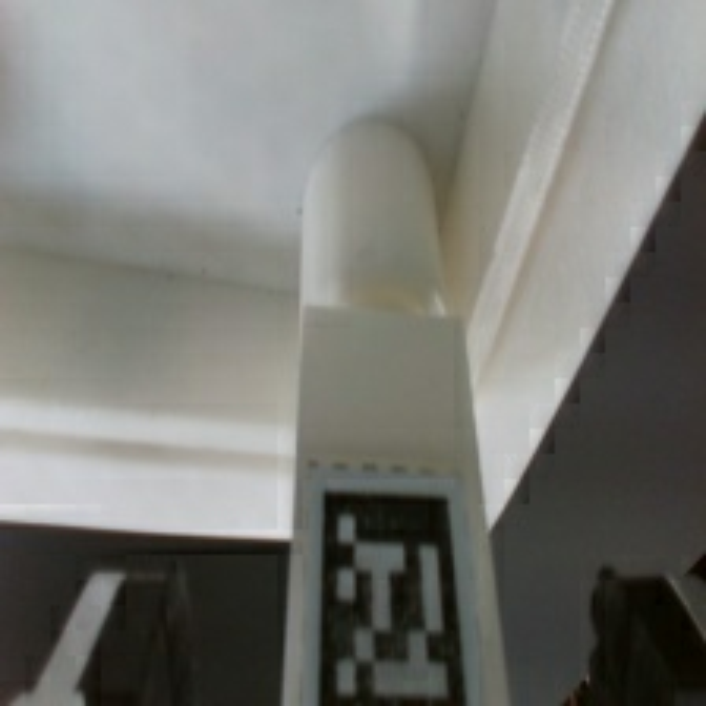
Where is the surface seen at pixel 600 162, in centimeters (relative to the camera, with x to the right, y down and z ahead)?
(4.2, -1.8, 8.6)

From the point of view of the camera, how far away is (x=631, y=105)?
81 mm

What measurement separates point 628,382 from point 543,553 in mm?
71

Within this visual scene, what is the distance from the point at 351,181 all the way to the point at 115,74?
4.9 centimetres

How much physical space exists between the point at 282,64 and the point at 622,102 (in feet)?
0.205

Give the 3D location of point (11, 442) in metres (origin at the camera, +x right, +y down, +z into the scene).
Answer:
(-0.074, 0.011, 0.106)

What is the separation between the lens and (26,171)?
107 mm

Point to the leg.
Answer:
[386, 474]

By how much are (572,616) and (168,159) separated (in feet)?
0.771

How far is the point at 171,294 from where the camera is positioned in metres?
0.117

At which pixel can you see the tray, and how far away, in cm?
(159, 159), 10.8 cm

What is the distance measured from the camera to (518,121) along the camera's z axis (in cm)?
8.7

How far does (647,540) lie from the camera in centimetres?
22.3

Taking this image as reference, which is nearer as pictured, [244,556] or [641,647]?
[641,647]

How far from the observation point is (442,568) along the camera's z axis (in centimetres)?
6.4

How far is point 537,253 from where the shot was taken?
0.312 ft

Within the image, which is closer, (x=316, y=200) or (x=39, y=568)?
(x=316, y=200)

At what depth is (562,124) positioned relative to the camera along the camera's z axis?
8.2 cm
